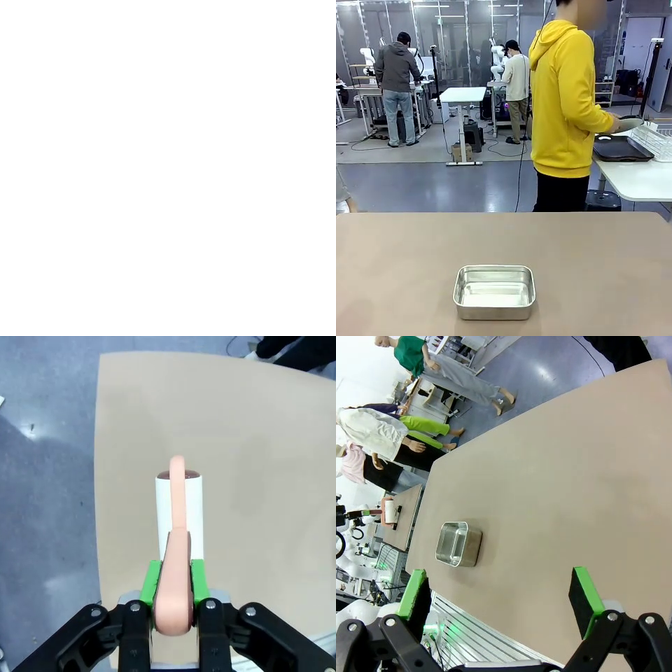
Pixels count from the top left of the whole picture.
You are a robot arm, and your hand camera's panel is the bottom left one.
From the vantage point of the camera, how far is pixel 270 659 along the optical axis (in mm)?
86

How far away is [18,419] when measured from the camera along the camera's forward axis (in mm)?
1151

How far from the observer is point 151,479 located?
0.415m

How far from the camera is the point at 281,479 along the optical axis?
0.444 meters

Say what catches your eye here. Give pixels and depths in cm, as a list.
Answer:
- white cleaning roller (179, 507): 18.7 cm

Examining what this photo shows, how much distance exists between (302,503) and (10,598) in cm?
136.7

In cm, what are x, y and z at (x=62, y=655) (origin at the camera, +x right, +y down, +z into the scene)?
(-3.9, 5.6, 7.7)

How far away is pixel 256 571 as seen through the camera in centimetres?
42.7

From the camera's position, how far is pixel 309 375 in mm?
473

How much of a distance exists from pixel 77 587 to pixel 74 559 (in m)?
0.144

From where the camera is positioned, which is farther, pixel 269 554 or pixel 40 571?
pixel 40 571

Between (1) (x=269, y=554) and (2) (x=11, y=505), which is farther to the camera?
(2) (x=11, y=505)

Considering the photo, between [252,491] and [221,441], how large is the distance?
4.11 inches

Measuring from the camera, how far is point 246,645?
0.098m

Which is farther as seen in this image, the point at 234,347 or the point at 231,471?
the point at 234,347

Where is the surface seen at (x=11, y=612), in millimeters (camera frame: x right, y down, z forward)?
(-845, 574, 1092)

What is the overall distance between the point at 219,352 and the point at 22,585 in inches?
67.28

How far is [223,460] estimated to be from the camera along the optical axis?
1.415ft
